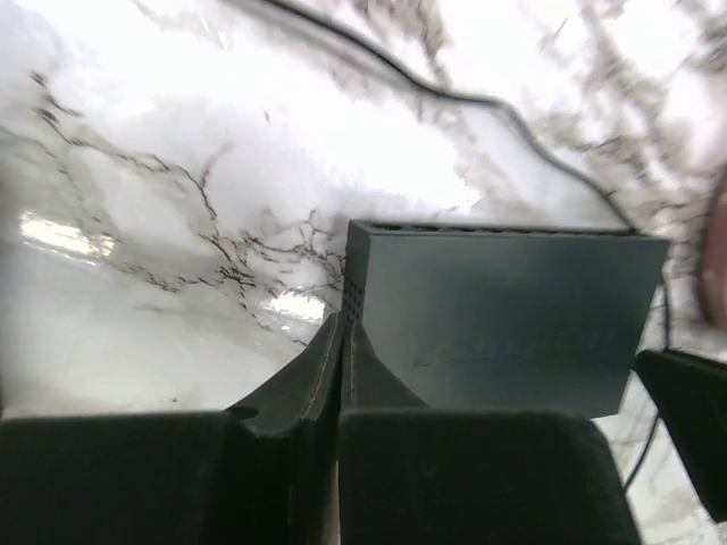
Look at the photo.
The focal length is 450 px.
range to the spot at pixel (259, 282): 17.4cm
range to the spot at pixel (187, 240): 15.9cm
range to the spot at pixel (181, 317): 16.7cm
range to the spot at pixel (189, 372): 17.6cm
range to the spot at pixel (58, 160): 13.8cm
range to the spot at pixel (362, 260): 16.5cm
